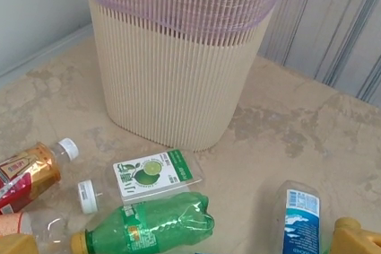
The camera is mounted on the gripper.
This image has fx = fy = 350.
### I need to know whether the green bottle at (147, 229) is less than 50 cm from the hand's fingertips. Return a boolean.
True

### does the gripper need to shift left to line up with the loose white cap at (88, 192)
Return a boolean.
True

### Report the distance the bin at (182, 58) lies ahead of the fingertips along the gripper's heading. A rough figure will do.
0.32 m.

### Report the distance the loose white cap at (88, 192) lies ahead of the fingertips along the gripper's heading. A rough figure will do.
0.27 m.

